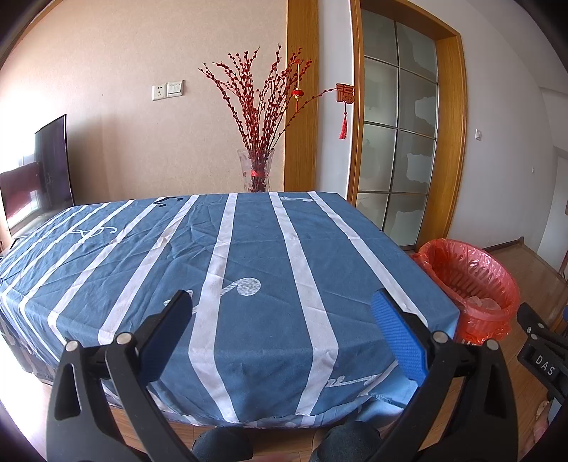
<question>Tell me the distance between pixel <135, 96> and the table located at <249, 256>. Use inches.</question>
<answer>43.8 in</answer>
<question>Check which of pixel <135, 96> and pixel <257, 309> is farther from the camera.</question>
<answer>pixel <135, 96></answer>
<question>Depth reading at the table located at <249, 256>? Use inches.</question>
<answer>14.3 in</answer>
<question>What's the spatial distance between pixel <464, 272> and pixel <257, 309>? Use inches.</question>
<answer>22.1 in</answer>
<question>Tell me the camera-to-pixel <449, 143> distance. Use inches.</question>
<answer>49.1 in</answer>
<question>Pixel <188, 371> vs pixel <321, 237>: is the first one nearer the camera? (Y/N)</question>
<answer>Y</answer>
